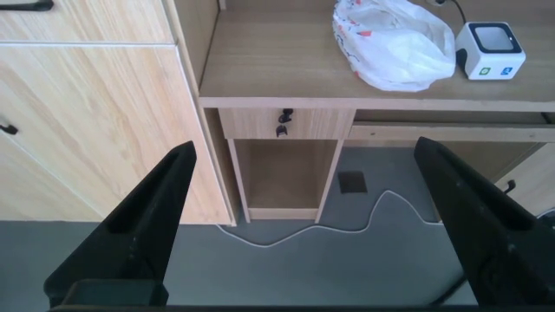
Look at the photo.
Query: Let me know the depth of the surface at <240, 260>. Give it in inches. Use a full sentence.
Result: Seen from the camera, the surface at <240, 260> lies at a depth of 41.5 in.
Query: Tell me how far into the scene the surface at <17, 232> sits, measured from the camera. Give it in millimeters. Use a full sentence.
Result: Measured from the camera, the surface at <17, 232> is 1071 mm away.
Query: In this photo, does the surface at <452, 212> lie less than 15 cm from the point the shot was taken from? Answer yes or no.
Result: yes
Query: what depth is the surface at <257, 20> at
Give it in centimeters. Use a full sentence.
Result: The depth of the surface at <257, 20> is 71.2 cm.
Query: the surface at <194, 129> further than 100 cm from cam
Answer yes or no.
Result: no
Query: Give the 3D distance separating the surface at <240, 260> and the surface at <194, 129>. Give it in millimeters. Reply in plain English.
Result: Straight-line distance, the surface at <240, 260> to the surface at <194, 129>: 604 mm.
